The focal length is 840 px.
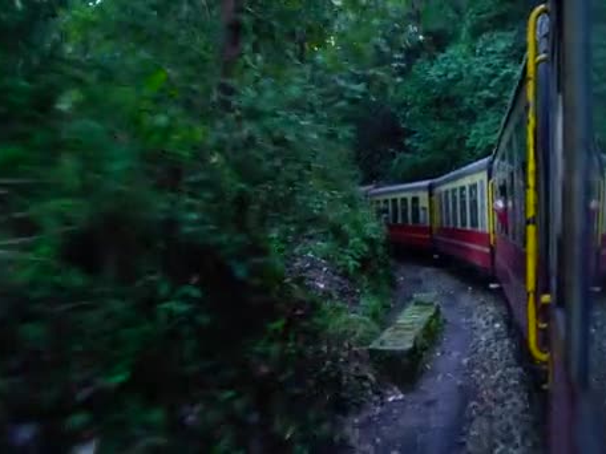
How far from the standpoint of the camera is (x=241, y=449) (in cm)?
403

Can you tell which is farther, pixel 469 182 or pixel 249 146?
pixel 469 182

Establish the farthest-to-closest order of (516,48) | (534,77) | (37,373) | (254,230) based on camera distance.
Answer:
(516,48), (534,77), (254,230), (37,373)

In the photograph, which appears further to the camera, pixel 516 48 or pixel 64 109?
pixel 516 48

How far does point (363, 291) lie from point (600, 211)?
1146cm

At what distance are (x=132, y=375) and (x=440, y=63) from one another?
61.6 feet

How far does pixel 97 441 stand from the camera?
2635 mm

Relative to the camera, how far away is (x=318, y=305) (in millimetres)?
6059

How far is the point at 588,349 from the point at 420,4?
6821 millimetres

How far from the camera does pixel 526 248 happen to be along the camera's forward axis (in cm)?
541

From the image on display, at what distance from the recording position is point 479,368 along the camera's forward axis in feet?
31.1

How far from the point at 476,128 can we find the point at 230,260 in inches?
646

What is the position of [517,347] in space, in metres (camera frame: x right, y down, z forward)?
(2.28, 1.28, 9.03)

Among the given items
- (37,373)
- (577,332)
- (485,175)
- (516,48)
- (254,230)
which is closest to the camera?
(577,332)

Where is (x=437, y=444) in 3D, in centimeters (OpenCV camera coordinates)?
(113, 183, 713)

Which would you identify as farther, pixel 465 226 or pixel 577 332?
pixel 465 226

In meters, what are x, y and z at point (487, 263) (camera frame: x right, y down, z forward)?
(2.68, 0.53, 12.34)

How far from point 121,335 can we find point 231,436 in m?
1.33

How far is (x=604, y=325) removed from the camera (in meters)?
2.17

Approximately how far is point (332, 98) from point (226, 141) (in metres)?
1.81

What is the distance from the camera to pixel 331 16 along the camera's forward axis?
6037mm

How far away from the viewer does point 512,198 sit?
296 inches

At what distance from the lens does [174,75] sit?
12.6 ft
